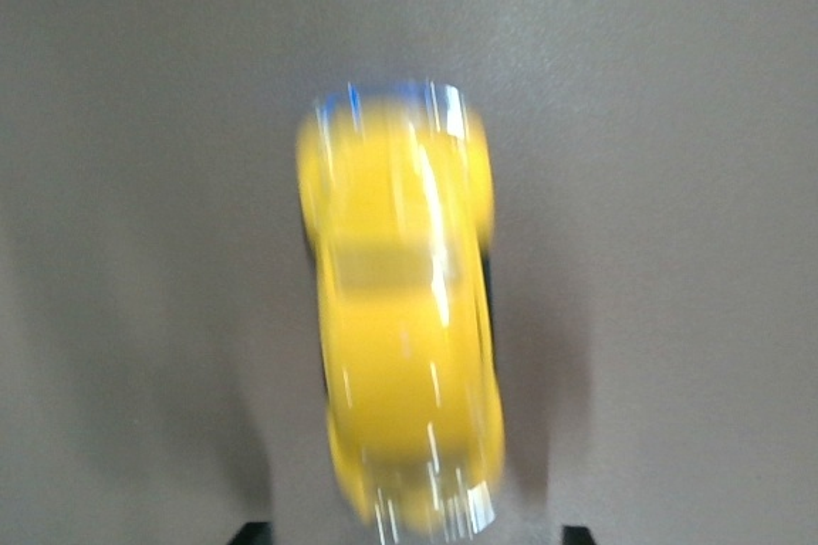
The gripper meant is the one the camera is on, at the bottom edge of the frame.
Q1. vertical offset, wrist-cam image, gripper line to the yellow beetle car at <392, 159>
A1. up by 10.3 centimeters

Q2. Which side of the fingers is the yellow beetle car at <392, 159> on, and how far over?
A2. left by 0.3 centimeters

